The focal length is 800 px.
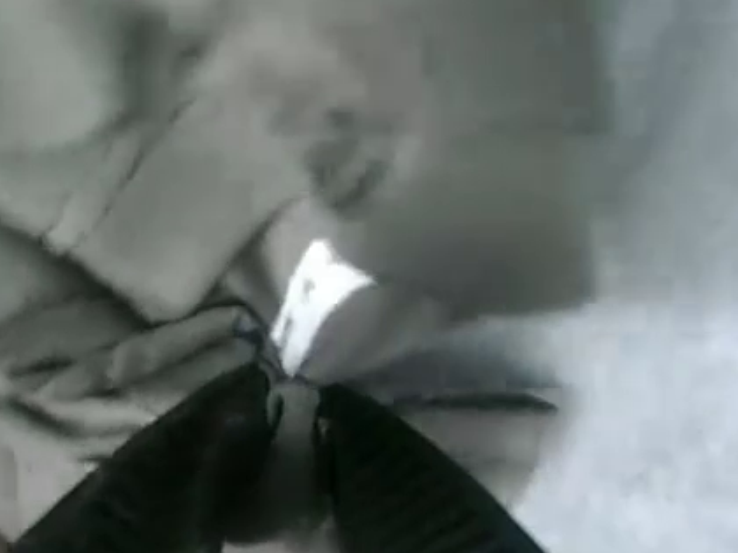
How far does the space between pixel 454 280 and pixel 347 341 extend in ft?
0.073

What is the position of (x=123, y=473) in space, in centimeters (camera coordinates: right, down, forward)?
(-3.3, 2.6, 10.4)

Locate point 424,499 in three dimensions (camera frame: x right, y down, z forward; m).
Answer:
(0.007, 0.029, 0.104)

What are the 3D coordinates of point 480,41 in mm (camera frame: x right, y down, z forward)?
(13, -28, 96)

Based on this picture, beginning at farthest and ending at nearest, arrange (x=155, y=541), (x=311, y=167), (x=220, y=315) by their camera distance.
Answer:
(x=220, y=315) > (x=311, y=167) > (x=155, y=541)

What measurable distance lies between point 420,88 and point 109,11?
4.0 centimetres

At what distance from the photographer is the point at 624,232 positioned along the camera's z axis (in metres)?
0.120

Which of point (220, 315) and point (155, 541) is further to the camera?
point (220, 315)

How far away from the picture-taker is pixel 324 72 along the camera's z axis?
0.336ft

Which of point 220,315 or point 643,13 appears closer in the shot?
point 643,13

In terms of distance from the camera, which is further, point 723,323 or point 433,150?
point 723,323

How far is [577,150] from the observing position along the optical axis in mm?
107

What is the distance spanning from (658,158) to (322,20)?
1.91 inches

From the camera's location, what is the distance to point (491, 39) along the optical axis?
0.314 feet

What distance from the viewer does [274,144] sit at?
11.1cm

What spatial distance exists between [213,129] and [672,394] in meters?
0.097

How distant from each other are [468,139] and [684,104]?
2.7 cm

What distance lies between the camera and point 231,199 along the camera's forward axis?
119mm

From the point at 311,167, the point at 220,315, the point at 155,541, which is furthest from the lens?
the point at 220,315

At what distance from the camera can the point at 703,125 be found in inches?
4.16

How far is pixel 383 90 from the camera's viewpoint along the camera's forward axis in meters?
0.103

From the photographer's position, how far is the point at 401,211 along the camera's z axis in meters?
0.118

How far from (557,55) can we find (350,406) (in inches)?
2.43
